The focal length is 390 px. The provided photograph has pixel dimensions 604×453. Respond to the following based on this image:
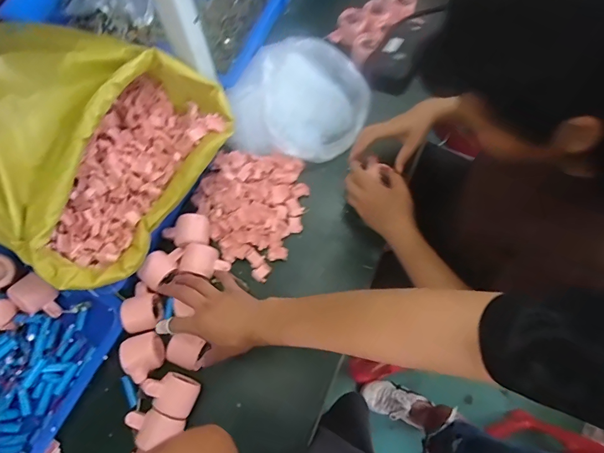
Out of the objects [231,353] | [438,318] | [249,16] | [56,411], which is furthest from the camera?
[249,16]

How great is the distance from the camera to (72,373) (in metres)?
0.597

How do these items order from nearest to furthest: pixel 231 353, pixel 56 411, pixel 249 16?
pixel 231 353
pixel 56 411
pixel 249 16

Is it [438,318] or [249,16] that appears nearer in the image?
[438,318]

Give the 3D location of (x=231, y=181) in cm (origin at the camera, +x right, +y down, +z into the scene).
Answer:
(-12.9, -8.3, 70.7)

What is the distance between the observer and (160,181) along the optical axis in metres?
0.635

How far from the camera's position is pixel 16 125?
0.520 m

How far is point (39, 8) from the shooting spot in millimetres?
874

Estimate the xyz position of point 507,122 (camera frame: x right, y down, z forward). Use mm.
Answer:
(193, -98, 362)

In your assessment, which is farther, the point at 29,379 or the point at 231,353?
the point at 29,379

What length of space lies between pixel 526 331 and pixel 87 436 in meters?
0.620

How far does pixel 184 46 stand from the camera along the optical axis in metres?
0.599

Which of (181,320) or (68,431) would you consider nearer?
(181,320)

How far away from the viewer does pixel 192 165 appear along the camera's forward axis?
64.6 cm

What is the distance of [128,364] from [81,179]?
0.290 metres

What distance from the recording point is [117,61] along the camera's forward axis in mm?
606

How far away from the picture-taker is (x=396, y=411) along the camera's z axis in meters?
1.161

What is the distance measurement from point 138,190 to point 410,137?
1.521 ft

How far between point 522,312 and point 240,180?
523 millimetres

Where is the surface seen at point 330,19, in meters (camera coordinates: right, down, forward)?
(0.072, -0.519, 0.968)

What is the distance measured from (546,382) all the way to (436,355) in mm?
102

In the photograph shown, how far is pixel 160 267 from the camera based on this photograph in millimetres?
650

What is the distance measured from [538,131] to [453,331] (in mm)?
197
